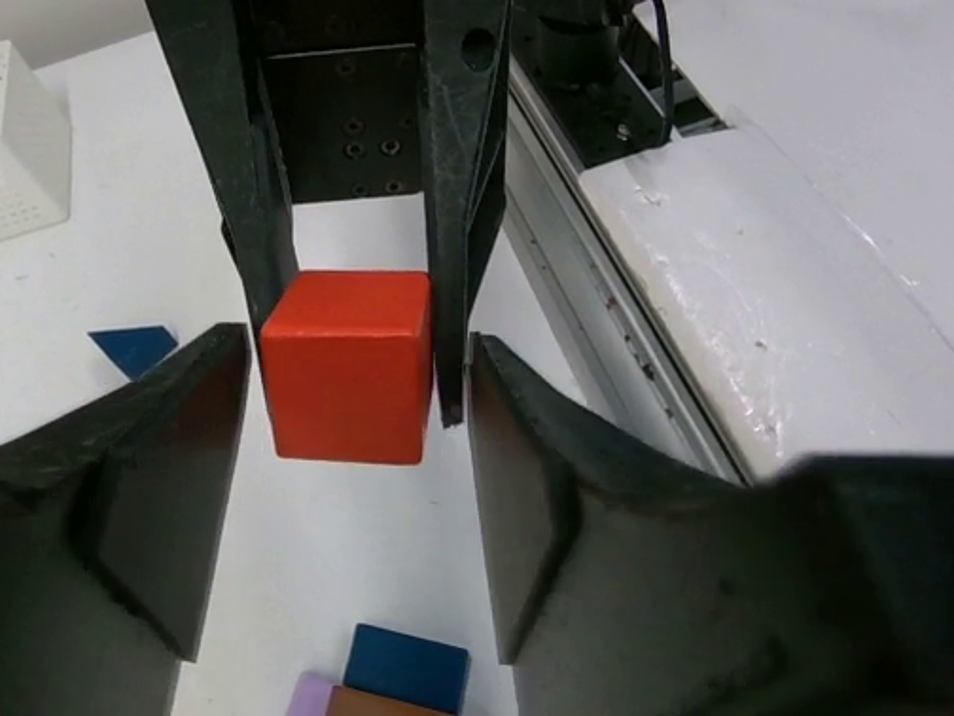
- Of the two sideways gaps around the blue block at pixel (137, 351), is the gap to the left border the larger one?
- no
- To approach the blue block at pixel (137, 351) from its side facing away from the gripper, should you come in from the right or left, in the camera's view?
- left
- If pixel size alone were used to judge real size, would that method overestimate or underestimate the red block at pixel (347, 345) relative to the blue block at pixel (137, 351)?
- overestimate
